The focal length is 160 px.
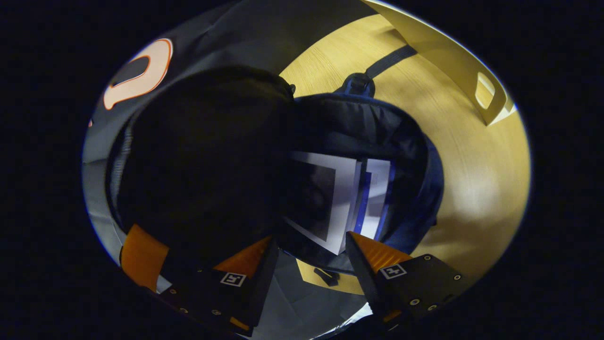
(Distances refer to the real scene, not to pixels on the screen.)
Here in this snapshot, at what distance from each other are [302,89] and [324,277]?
62.3 cm

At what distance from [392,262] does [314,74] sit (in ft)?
1.429

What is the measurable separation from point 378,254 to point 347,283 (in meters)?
0.412

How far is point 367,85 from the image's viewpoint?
0.200 m

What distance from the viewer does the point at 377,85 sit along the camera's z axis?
0.194m

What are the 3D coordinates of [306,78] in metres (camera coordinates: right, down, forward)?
(0.011, -0.295, 0.336)

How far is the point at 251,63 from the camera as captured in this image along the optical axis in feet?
1.059

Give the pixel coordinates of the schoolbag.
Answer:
(415, 189)

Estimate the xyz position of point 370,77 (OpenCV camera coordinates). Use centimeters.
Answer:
(12.2, -19.7, 19.8)

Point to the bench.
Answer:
(472,156)

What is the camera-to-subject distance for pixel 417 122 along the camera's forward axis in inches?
6.31

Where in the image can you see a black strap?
(391, 59)

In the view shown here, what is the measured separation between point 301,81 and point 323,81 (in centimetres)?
8.8

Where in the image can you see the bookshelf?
(448, 52)

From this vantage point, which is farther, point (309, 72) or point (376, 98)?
point (309, 72)

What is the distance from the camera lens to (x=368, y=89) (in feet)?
0.658

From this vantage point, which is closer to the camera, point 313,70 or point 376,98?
point 376,98

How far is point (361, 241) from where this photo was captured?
0.104 metres

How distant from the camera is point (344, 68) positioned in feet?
0.811

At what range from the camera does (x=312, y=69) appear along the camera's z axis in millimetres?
317
